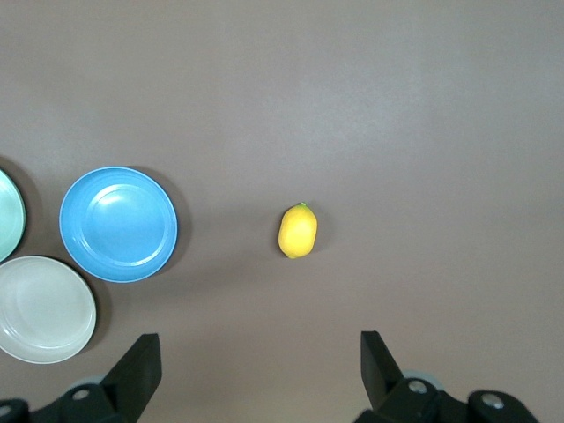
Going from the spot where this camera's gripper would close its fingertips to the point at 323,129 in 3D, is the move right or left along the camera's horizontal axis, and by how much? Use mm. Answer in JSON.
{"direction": "right", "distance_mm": 77}

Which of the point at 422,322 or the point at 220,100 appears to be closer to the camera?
the point at 220,100

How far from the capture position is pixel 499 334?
0.619m

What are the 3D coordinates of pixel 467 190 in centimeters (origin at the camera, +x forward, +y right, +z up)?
(58.0, 31.4, 3.8)

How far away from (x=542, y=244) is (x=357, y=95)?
41.7 centimetres

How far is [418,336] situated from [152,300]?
48.9 centimetres

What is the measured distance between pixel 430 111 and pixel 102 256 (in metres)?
0.606

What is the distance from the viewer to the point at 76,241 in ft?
1.885

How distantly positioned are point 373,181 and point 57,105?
0.545m

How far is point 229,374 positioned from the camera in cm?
63.6

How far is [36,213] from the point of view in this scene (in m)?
0.592

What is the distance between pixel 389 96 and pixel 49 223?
62.4cm

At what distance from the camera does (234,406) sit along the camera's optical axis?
646 millimetres

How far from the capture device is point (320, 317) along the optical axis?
617mm

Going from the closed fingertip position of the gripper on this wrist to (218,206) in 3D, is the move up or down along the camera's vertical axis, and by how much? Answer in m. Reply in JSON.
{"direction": "up", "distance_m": 0.070}

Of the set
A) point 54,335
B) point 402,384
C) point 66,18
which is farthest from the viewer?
point 54,335

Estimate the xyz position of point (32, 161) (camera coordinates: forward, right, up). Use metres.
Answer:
(0.579, -0.432, 0.088)

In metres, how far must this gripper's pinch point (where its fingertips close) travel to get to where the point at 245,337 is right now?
0.494

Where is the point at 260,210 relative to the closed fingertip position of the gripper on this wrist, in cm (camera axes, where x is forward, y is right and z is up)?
(42.5, -3.0, 6.4)

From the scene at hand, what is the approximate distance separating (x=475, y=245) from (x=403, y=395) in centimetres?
57.7

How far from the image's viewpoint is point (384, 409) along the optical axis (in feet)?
0.304

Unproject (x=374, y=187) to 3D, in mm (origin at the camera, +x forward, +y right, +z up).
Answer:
(581, 154, 44)

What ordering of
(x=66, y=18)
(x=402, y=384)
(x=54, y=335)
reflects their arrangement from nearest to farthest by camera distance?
(x=402, y=384) → (x=66, y=18) → (x=54, y=335)

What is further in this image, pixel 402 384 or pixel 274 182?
pixel 274 182

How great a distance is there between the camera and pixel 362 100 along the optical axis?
560 millimetres

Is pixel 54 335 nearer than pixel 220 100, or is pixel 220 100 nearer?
pixel 220 100

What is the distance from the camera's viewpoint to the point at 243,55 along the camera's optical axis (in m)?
0.551
